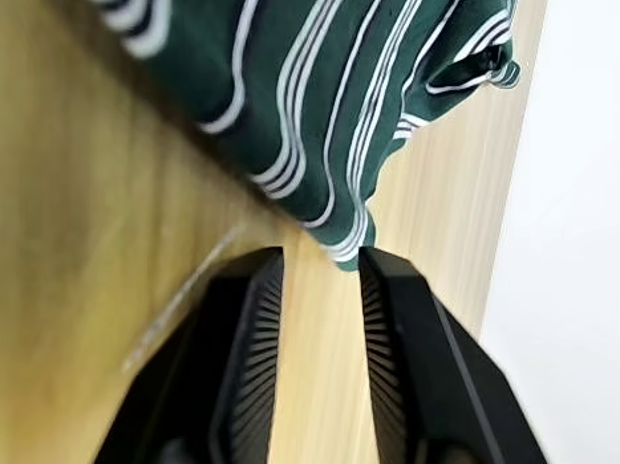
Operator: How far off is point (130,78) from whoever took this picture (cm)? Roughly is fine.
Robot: Approximately 7 centimeters.
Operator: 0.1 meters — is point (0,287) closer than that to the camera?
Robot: Yes.
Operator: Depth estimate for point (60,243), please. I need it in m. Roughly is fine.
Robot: Approximately 0.07 meters.
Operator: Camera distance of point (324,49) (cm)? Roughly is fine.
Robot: Approximately 10 centimeters.
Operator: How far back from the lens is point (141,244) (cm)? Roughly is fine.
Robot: Approximately 8 centimeters.
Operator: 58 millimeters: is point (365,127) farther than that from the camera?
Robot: Yes.
